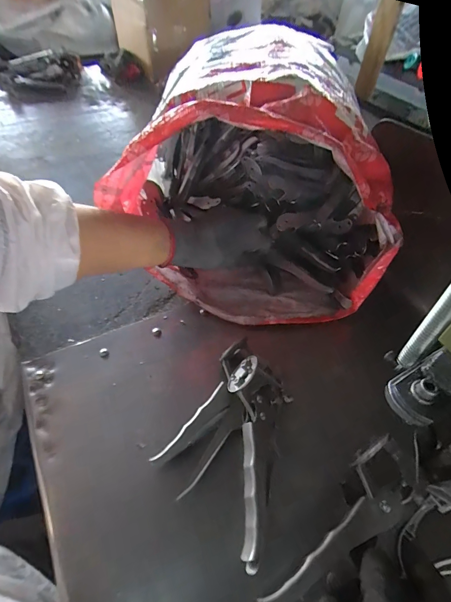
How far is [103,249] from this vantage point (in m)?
0.320

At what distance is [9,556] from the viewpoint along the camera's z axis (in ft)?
1.125

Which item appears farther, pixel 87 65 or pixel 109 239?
pixel 87 65

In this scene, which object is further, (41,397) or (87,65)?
(87,65)

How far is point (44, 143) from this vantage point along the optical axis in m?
0.816

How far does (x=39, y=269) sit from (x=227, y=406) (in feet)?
0.714

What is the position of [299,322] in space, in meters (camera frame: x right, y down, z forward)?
(0.096, 0.028, 0.434)

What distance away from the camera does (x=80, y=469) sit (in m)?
0.331

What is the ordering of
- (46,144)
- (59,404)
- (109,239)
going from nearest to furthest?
(109,239) → (59,404) → (46,144)

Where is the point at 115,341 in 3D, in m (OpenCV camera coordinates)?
(-0.139, 0.052, 0.427)

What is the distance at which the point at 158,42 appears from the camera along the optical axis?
928mm

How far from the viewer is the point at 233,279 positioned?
49.6 cm

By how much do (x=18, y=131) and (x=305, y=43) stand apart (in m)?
0.748

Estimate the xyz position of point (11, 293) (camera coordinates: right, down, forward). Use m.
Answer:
(-0.172, -0.006, 0.271)

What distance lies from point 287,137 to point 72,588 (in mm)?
507

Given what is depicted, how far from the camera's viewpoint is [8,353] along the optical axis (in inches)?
37.31

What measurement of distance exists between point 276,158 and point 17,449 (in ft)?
3.537

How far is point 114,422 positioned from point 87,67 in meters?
1.435

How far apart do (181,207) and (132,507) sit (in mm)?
410

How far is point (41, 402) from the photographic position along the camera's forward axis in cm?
37.1

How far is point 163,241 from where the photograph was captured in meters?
0.361

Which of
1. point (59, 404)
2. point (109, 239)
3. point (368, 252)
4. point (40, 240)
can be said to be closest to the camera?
point (40, 240)

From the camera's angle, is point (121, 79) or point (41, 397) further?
point (121, 79)
